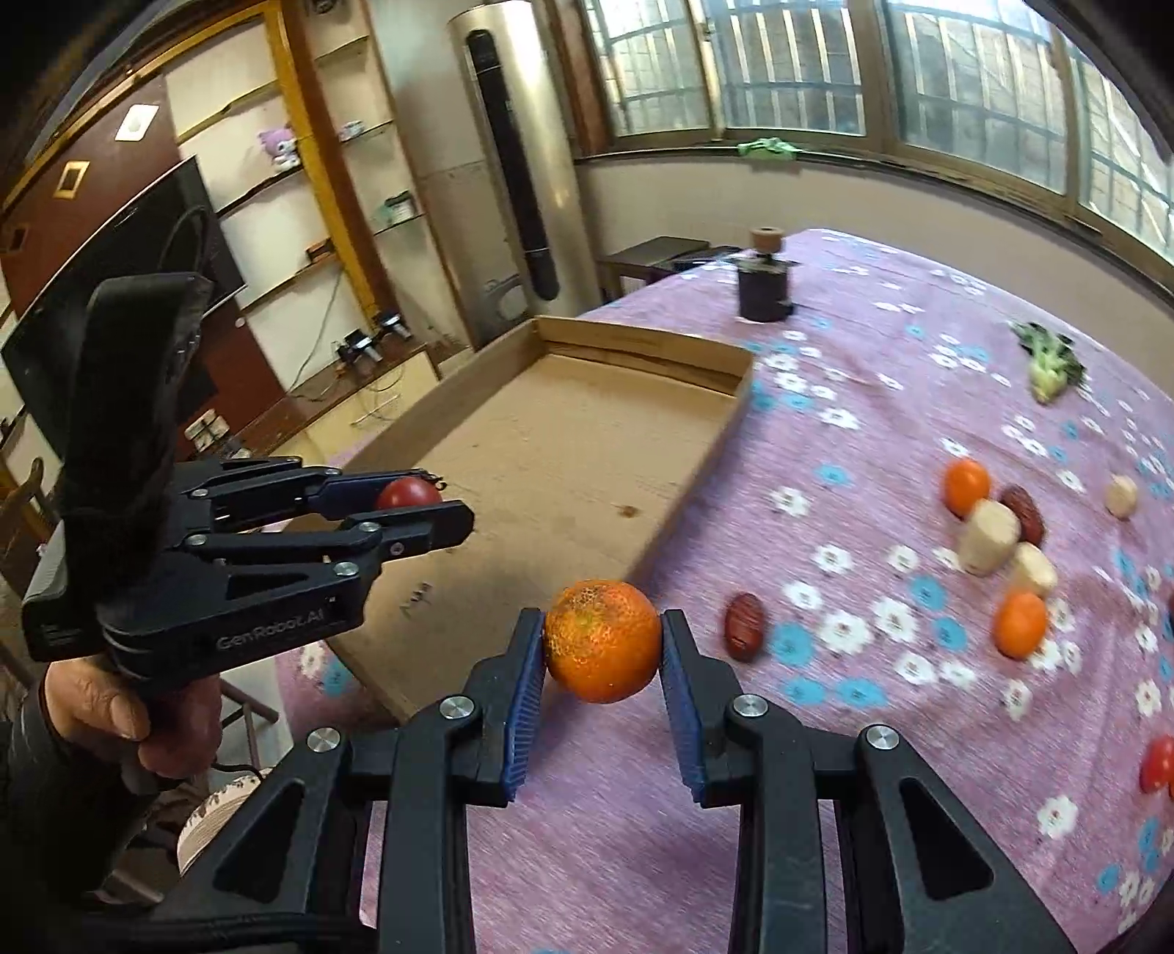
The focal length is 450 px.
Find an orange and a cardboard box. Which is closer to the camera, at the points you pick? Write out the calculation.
Orange: at (601, 634), depth ≈ 10.4 cm
Cardboard box: at (577, 435), depth ≈ 31.9 cm
Compare the depths: 10.4 < 31.9
Closer to the camera: orange
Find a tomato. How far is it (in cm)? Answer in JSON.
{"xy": [409, 492], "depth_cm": 17.2}
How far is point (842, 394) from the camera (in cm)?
30.4
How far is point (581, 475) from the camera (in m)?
0.289
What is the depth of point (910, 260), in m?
0.487
